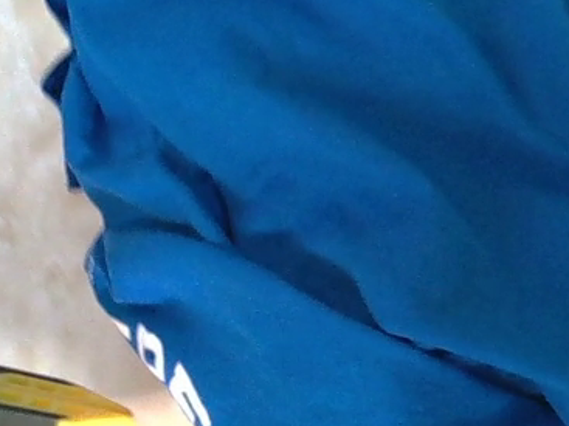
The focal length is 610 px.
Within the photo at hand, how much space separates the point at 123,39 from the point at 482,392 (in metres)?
0.18

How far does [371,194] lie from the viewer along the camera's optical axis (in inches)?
7.74

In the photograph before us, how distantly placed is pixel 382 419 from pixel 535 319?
0.177 ft

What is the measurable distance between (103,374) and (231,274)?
0.17m

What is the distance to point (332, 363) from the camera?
7.32 inches

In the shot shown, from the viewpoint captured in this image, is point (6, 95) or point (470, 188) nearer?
point (470, 188)

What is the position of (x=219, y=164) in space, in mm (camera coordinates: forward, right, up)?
(228, -23, 17)

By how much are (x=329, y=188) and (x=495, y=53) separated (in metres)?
0.07

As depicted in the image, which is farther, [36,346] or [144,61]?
[36,346]

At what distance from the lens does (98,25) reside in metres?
0.24

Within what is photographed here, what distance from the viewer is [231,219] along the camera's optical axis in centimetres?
23.4

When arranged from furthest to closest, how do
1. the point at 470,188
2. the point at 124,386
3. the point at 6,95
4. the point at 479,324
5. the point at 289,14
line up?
the point at 6,95, the point at 124,386, the point at 289,14, the point at 470,188, the point at 479,324

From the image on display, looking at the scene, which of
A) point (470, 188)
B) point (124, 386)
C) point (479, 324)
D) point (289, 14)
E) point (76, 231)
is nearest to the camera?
point (479, 324)

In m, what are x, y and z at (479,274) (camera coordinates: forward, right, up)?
(0.179, 0.059, -0.019)

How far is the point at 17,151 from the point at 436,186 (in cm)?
34.5

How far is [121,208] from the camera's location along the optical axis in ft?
0.90

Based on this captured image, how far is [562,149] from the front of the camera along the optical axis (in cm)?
18.9

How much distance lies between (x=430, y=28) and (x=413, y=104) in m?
0.03

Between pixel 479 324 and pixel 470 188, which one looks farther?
pixel 470 188

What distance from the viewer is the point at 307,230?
0.687 ft

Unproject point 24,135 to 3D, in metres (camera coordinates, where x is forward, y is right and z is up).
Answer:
(0.445, -0.178, 0.052)

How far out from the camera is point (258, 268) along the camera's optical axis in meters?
0.21

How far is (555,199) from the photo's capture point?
186mm
